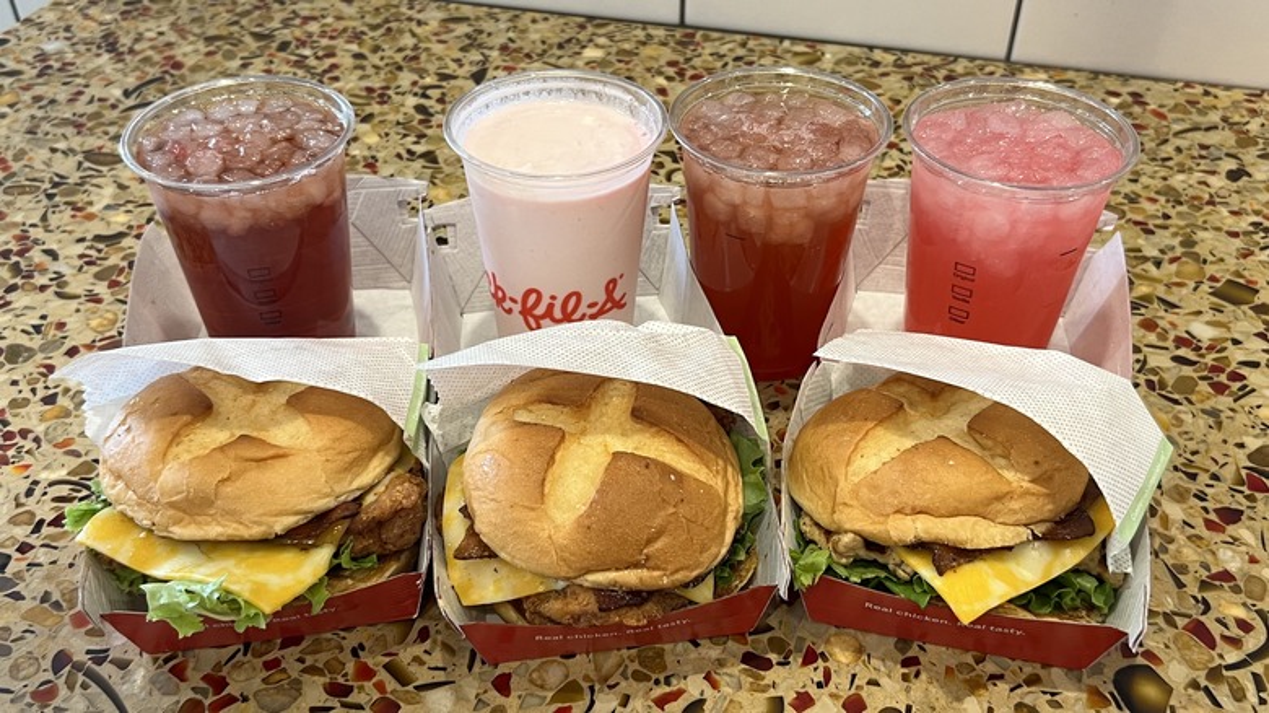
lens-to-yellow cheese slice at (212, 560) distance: 21.3 inches.
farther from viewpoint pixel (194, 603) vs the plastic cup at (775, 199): The plastic cup at (775, 199).
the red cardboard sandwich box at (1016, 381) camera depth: 21.3 inches.
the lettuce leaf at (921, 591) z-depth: 21.2 inches.
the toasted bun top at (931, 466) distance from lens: 21.5 inches.
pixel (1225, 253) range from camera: 28.8 inches.
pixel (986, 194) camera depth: 23.2 inches.
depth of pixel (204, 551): 21.4 inches.
